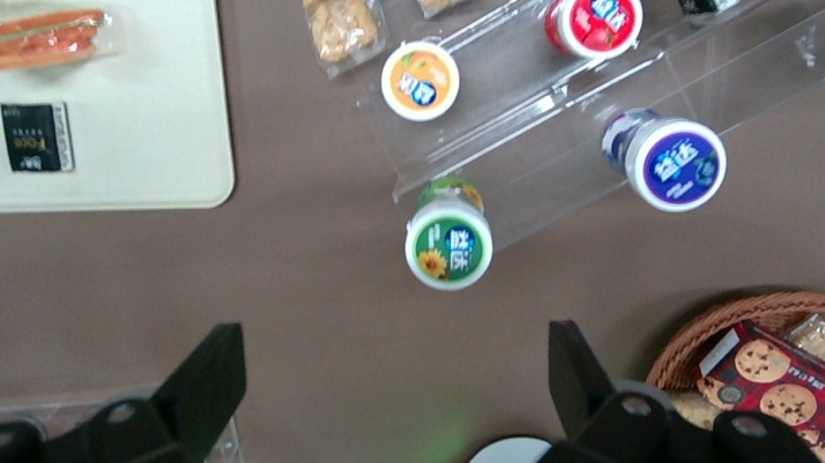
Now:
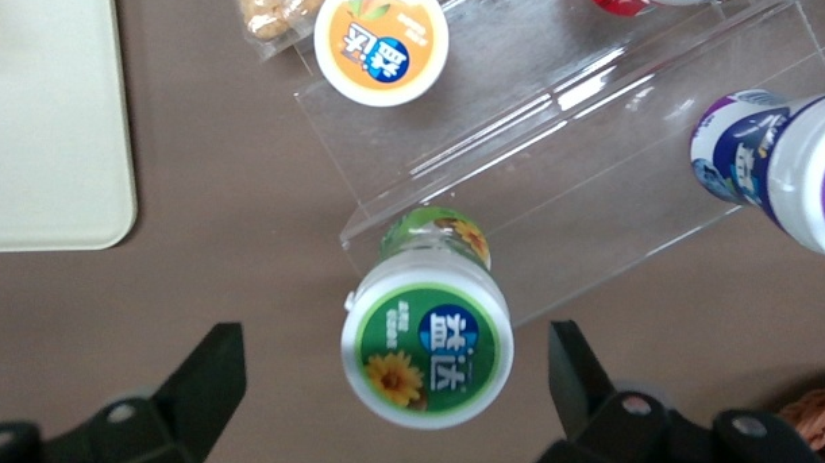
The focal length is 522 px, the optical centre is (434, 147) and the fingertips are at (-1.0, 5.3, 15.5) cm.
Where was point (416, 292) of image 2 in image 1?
[443, 219]
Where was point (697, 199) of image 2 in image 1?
[607, 172]
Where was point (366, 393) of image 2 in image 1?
[418, 271]
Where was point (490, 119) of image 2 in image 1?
[485, 119]
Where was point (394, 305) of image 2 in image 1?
[432, 226]
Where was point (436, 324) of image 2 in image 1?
[453, 235]
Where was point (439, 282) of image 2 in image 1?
[455, 214]
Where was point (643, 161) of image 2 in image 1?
[575, 150]
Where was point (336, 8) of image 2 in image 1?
[395, 63]
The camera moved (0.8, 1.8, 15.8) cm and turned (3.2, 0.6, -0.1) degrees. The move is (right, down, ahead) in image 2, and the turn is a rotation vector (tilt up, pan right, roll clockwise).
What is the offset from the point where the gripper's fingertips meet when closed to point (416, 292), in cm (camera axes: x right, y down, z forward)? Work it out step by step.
Match in image 1: (443, 219)
Lens distortion: small
With the camera's turn undone = (443, 219) rotated by (-3.2, -0.6, 0.1) degrees = (437, 249)
Shift in y = 249 − 292 = -43 px
Pixels from centre = 249 − 147 = 102 px
Depth = (focal length × move down − pixels from centre × move ahead) ÷ shift = (522 × 1.8 − 102 × 15.8) ÷ (-43) = (939.6 − 1611.6) ÷ (-43) = -672 ÷ (-43) = 15.6 cm
Right of the camera = (x − centre x) × depth ÷ focal length = (416 − 434) × 15.6 ÷ 522 = -0.5 cm
Down from the camera = (y − centre y) × depth ÷ focal length = (292 − 147) × 15.6 ÷ 522 = 4.3 cm
From the fingertips = (right, down, depth) − fingertips = (-0.5, 4.3, 15.6) − (-1.0, 5.3, 15.5) = (0.5, -1.0, 0.1) cm
Between the fingers? yes
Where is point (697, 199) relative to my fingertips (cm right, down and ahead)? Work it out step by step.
Match in image 1: (607, 172)
Lens distortion: small
With the camera's turn undone = (607, 172) rotated by (-3.2, -0.6, 0.1) degrees = (602, 201)
Shift in x = 602 − 697 = -95 px
Pixels from centre = 602 − 434 = 168 px
Depth = (focal length × move right − pixels from centre × move ahead) ÷ shift = (522 × 0.8 − 168 × 15.8) ÷ (-95) = (417.6 − 2654.4) ÷ (-95) = -2236.8 ÷ (-95) = 23.5 cm
Right of the camera ≈ 12.0 cm
Down from the camera ≈ 2.3 cm
From the fingertips = (right, down, depth) − fingertips = (12.0, 2.3, 23.5) − (-1.0, 5.3, 15.5) = (13.0, -3.0, 8.0) cm
Between the fingers? no
